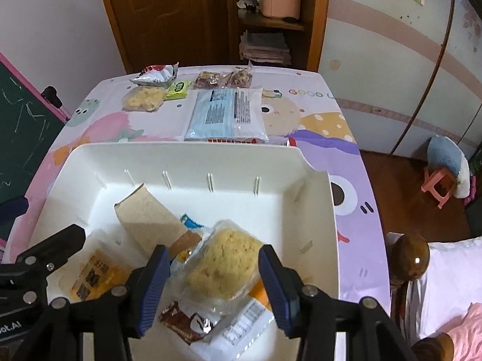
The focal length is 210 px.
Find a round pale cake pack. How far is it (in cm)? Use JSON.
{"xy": [226, 264], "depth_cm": 20.9}
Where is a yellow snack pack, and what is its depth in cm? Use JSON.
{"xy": [97, 275], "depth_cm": 19.7}
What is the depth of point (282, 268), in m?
0.092
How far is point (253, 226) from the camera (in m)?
0.260
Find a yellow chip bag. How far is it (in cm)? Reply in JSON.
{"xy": [143, 98], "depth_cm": 40.3}
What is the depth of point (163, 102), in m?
0.425
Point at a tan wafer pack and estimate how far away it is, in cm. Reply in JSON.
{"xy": [150, 219], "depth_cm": 24.9}
